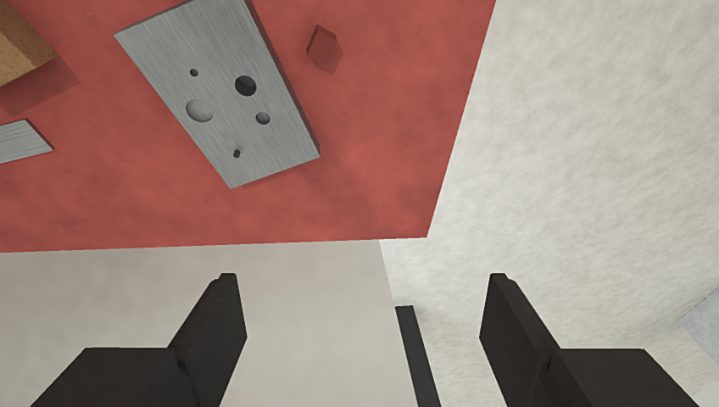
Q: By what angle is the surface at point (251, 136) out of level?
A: 0°
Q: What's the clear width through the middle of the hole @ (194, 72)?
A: 0.7 centimetres
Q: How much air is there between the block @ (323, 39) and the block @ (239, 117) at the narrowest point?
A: 2.8 centimetres
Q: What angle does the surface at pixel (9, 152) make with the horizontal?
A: 0°
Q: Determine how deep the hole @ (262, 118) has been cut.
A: 0.8 centimetres
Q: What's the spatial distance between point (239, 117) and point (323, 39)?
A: 10.7 centimetres
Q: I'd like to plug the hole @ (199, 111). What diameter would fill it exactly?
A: 2.4 centimetres
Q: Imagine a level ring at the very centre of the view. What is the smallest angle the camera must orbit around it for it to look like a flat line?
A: 49°
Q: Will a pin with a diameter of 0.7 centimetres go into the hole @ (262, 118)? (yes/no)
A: yes
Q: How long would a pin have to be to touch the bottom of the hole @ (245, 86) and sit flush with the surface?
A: 2.4 centimetres
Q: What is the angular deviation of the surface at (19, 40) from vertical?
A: 0°
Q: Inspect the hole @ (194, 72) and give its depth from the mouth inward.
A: 0.6 centimetres
